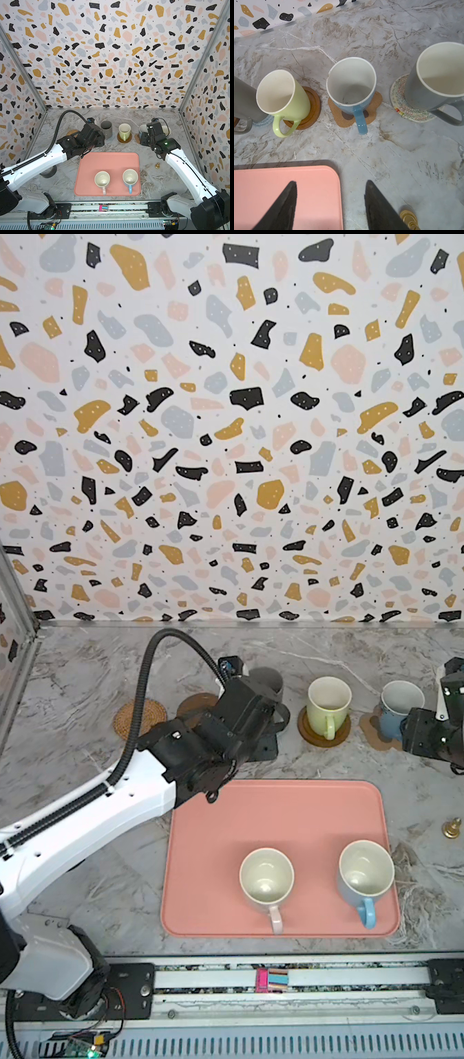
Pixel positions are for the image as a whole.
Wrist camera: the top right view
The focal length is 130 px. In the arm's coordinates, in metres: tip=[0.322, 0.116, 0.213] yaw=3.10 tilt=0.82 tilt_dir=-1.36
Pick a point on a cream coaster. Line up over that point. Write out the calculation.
Cream coaster: at (400, 101)
Where the gripper would land: (353, 168)
Gap right in the picture ≈ 0.112 m
Gap up in the picture ≈ 0.129 m
Picture right, in the arm's axes = (cos(yaw), sin(yaw)) = (cos(3.10), sin(3.10)) = (-0.999, 0.042)
Picture up, in the arm's axes = (-sin(yaw), cos(yaw)) = (-0.042, -0.999)
Move = gap right · picture right + gap up · picture up = 0.112 · (-0.999, 0.042) + 0.129 · (-0.042, -0.999) = (-0.117, -0.124) m
Goal = tip + move = (0.322, 0.116) + (-0.117, -0.124) = (0.205, -0.008) m
Distance to move = √((-0.117)² + (-0.124)²) = 0.170 m
Lined up before the move (within 0.02 m)? 0.170 ≥ 0.02, so no
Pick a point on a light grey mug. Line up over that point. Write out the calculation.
Light grey mug: at (444, 79)
Where the gripper would land: (353, 168)
Gap right in the picture ≈ 0.175 m
Gap up in the picture ≈ 0.142 m
Picture right, in the arm's axes = (cos(yaw), sin(yaw)) = (cos(3.10), sin(3.10)) = (-0.999, 0.042)
Picture up, in the arm's axes = (-sin(yaw), cos(yaw)) = (-0.042, -0.999)
Move = gap right · picture right + gap up · picture up = 0.175 · (-0.999, 0.042) + 0.142 · (-0.042, -0.999) = (-0.181, -0.135) m
Goal = tip + move = (0.322, 0.116) + (-0.181, -0.135) = (0.141, -0.019) m
Distance to move = √((-0.181)² + (-0.135)²) = 0.226 m
Lined up before the move (within 0.02 m)? 0.226 ≥ 0.02, so no
